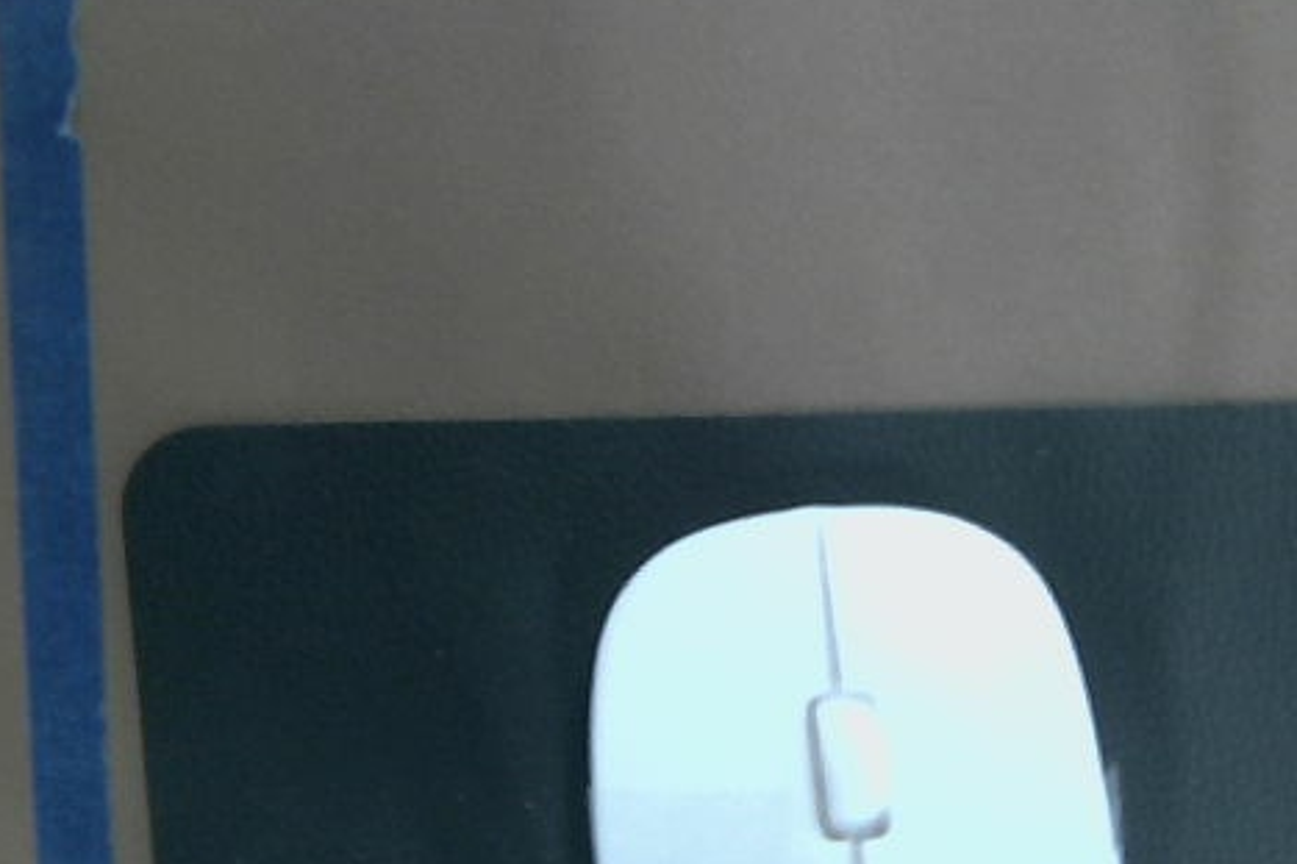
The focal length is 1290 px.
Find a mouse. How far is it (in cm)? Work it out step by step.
Pixel: (859, 845)
Edges: (592, 848), (1106, 797)
Size in pixels = sqrt((1106 - 592)**2 + (848 - 797)**2) = 517 px
Actual size ~ 6.2 cm
Depth = focal length * actual size / size in pixels = 1290 * 6.2 / 517 = 15.5 cm
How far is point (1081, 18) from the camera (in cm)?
15.3
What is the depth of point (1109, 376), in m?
0.158
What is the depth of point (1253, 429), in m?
0.159
